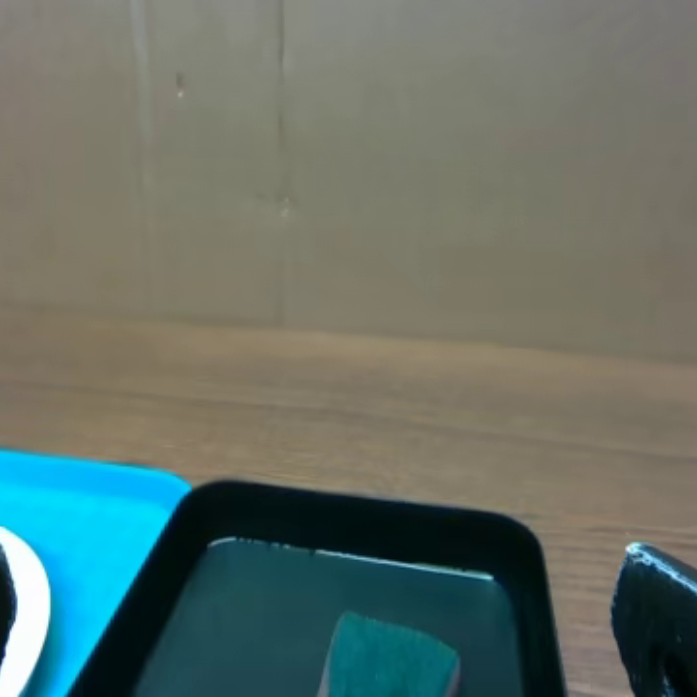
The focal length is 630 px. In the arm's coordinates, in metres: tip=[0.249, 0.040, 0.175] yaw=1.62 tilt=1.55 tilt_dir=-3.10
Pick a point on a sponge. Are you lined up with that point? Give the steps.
Sponge: at (395, 657)
Spot straight below the gripper: below the image
Offset right in the image ≈ 0.036 m
Offset up in the image ≈ 0.110 m
Image right, in the arm's axes = (cos(yaw), sin(yaw)) = (cos(1.62), sin(1.62)) = (-0.049, 0.999)
Image up, in the arm's axes = (-sin(yaw), cos(yaw)) = (-0.999, -0.049)
Move = offset right × image right + offset up × image up = 0.036 × (-0.049, 0.999) + 0.110 × (-0.999, -0.049) = (-0.112, 0.031) m
New position = tip + move = (0.249, 0.040) + (-0.112, 0.031) = (0.137, 0.071) m
Length of the move = √((-0.112)² + 0.031²) = 0.116 m
Lined up (within 0.02 m)? 0.116 ≥ 0.02, so no
